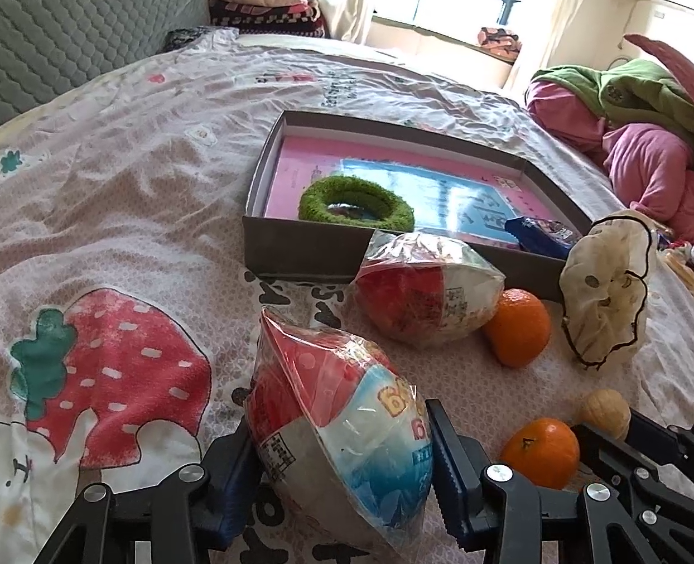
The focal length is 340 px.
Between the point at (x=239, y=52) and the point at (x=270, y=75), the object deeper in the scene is the point at (x=239, y=52).
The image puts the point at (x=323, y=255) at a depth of 7.1 inches.
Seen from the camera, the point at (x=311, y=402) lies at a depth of 3.0 inches.
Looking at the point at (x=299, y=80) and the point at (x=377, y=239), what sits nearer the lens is the point at (x=377, y=239).
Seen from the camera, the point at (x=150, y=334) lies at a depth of 5.1 inches.
